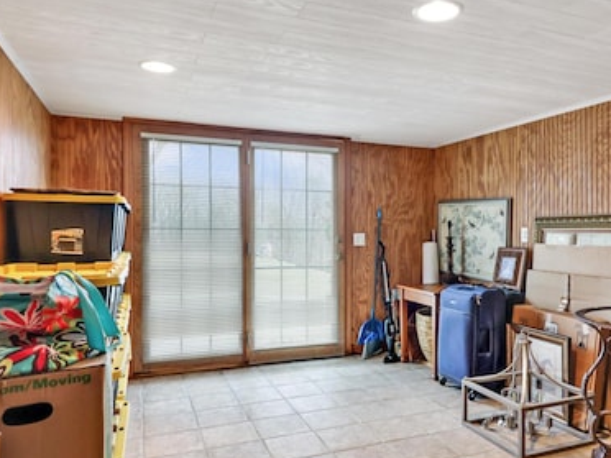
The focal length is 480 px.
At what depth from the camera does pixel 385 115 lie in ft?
12.8

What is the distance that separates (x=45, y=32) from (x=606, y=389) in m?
3.69

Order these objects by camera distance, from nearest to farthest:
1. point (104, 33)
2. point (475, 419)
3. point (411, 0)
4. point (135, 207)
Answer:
point (411, 0) < point (104, 33) < point (475, 419) < point (135, 207)

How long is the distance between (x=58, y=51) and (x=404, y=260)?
11.9 ft

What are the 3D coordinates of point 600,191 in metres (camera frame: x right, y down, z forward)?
(2.08, -0.26, 3.25)

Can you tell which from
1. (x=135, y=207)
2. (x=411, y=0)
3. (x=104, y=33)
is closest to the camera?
(x=411, y=0)

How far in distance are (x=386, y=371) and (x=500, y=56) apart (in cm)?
285

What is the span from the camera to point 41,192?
93.7 inches

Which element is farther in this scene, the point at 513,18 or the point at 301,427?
the point at 301,427

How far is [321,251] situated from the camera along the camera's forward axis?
4.85 m

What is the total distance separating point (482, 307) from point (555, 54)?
1.92m

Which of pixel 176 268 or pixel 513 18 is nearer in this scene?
pixel 513 18

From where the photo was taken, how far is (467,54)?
2528 mm

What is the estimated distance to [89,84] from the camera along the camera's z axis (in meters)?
3.30

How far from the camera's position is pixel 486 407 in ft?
10.9

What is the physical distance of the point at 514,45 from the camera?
2358mm

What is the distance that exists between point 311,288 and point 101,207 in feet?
9.05

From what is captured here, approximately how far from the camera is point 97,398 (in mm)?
1154

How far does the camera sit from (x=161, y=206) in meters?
4.38

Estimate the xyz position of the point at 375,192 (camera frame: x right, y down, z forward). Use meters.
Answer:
(0.74, -0.37, 5.02)

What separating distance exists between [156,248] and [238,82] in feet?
6.06

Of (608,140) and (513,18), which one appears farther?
(608,140)

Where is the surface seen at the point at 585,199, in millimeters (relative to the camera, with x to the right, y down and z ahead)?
(2042, -214, 3365)
